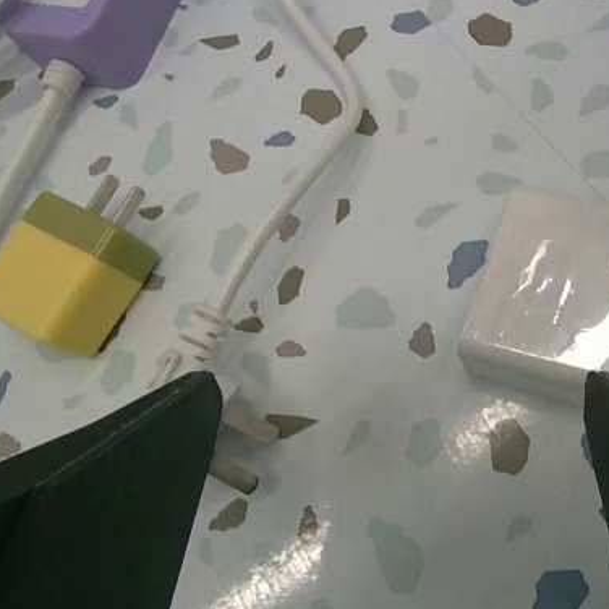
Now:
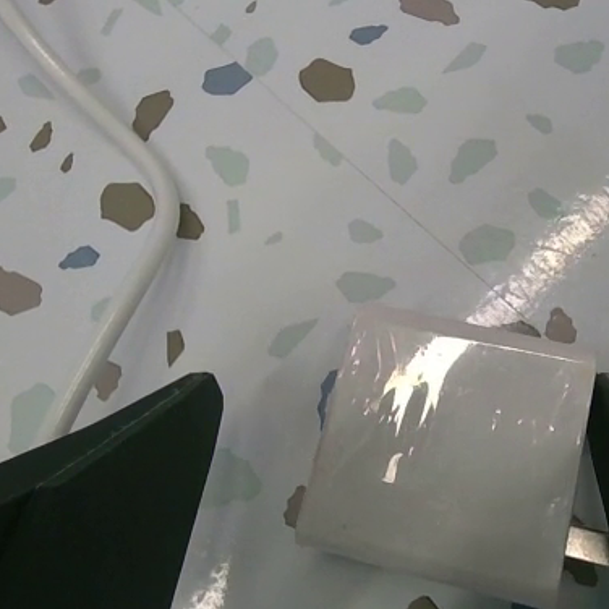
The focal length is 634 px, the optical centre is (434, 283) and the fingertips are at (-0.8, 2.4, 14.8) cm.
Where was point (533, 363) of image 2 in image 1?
out of view
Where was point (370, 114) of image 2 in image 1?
[521, 57]
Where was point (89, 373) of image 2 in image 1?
[275, 220]
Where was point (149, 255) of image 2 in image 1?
[333, 142]
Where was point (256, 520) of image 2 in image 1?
[389, 343]
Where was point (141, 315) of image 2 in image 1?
[320, 184]
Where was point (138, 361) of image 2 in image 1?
[313, 217]
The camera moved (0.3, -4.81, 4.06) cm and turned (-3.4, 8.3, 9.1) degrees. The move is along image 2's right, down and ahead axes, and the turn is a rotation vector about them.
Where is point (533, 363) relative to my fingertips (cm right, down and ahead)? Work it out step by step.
Same point in image 1: out of view, so can't triangulate
Estimated depth ≈ 13.5 cm
Right of the camera = (x − centre x) × depth / focal length = (533 − 434) × 13.5 / 634 = 2.1 cm
Down from the camera = (y − centre y) × depth / focal length = (363 − 283) × 13.5 / 634 = 1.7 cm
Offset = (right, down, depth) − fingertips = (2.1, 1.7, 13.5) − (-0.8, 2.4, 14.8) = (2.9, -0.7, -1.3) cm
Between the fingers? maybe
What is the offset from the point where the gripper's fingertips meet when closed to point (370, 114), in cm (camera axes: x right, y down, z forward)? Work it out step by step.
Same point in image 1: (521, 57)
Lens distortion: small
Corrected for the turn = (521, 57) rotated by (3.4, -8.3, -9.1) degrees = (389, 11)
Shift in y = 11 − 114 = -103 px
Pixels from centre = 11 − 283 = -272 px
Depth = (focal length × move down − pixels from centre × move ahead) / shift = (634 × (-4.81) − (-272) × 4.06) / (-103) = (-3049.54 − (-1104.32)) / (-103) = -1945.22 / (-103) = 18.9 cm
Right of the camera = (x − centre x) × depth / focal length = (370 − 434) × 18.9 / 634 = -1.9 cm
Down from the camera = (y − centre y) × depth / focal length = (114 − 283) × 18.9 / 634 = -5.0 cm
Offset = (right, down, depth) − fingertips = (-1.9, -5.0, 18.9) − (-0.8, 2.4, 14.8) = (-1.1, -7.4, 4.1) cm
Between the fingers? no
